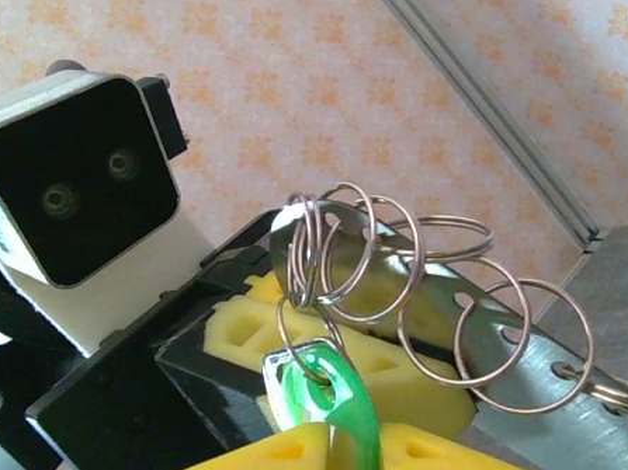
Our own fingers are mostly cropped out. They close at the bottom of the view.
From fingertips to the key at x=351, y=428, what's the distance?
Around 0.9 cm

